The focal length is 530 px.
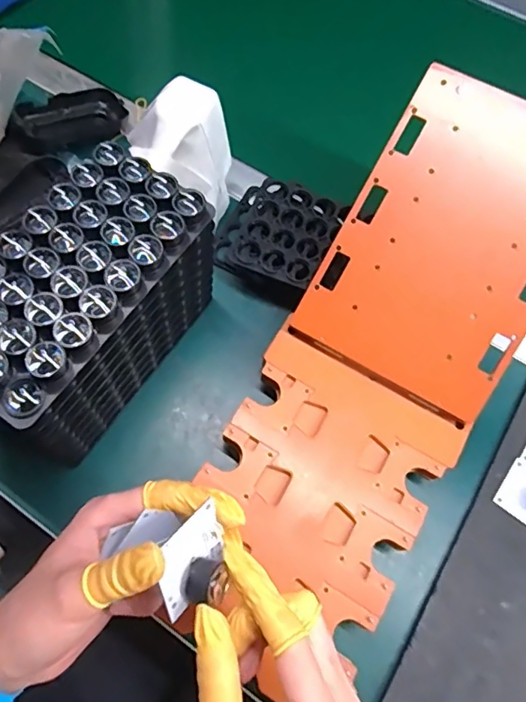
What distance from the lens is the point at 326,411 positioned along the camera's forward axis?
43.4 cm

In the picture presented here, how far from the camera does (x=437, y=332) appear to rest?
16.61 inches

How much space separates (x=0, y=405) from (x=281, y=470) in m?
0.21

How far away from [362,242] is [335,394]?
125 mm

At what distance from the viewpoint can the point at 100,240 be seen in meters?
0.34

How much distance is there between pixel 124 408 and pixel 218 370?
8.8cm

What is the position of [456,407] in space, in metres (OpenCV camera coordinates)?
(0.147, 0.042, 0.421)

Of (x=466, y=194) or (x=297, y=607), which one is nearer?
(x=297, y=607)

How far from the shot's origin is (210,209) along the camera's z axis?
37.0 centimetres

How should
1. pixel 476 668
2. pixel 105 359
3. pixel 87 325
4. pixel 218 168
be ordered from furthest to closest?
1. pixel 218 168
2. pixel 476 668
3. pixel 105 359
4. pixel 87 325

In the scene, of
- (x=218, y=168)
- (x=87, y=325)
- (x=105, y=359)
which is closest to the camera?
(x=87, y=325)

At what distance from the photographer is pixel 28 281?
323 millimetres

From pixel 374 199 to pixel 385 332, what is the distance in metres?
0.11

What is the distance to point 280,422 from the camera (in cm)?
42.7

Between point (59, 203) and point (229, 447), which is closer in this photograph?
point (59, 203)

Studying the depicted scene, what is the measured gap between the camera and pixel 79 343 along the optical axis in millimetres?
312

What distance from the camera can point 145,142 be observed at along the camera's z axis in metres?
0.44

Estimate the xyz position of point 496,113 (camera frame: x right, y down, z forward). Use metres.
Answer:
(0.176, -0.181, 0.408)

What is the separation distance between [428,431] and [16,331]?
31.2 centimetres

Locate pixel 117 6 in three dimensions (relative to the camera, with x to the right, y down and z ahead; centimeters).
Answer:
(-24.1, -57.0, 83.3)

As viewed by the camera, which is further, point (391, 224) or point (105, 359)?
point (391, 224)

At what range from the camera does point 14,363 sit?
306mm

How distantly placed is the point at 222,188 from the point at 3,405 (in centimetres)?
28.5
